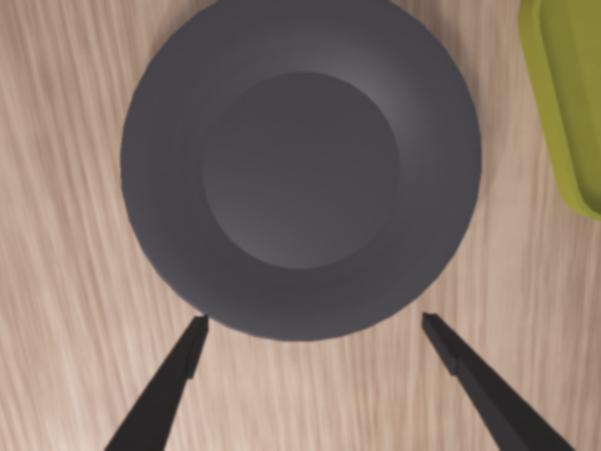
Measured in 3D, the distance from the plate at (301, 164) to pixel (108, 33) is five inches.
Comparing how far pixel (108, 33) and pixel (87, 416) are from the camera, the nearer is pixel (108, 33).
The actual distance between pixel (263, 320) and pixel (158, 159) is close to five inches.
Pixel (158, 159) lies at roughly eleven inches from the camera.
